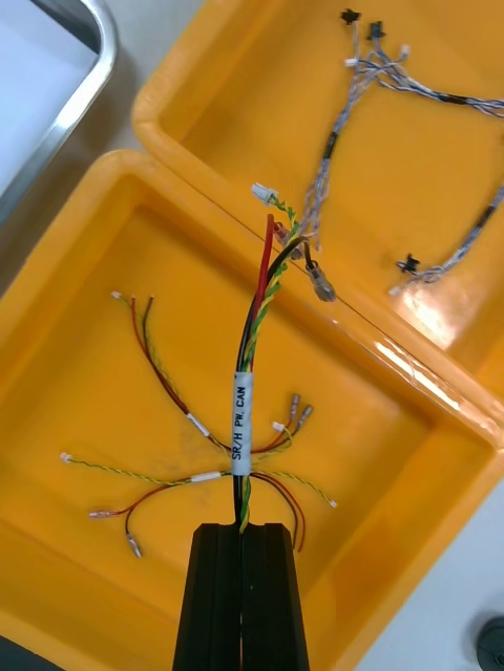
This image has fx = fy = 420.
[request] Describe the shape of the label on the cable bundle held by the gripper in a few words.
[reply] A narrow, elongated rectangle
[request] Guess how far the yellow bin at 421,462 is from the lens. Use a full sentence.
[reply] From the lens, the yellow bin at 421,462 is about 34.5 cm away.
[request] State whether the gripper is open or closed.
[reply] The gripper is closed on a bundle of wires.
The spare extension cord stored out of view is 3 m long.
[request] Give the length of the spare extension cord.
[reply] The spare extension cord is 3 m long.
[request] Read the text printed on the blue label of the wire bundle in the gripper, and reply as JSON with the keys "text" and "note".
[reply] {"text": "SR/H PW, CAN", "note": "The label is white, not blue."}
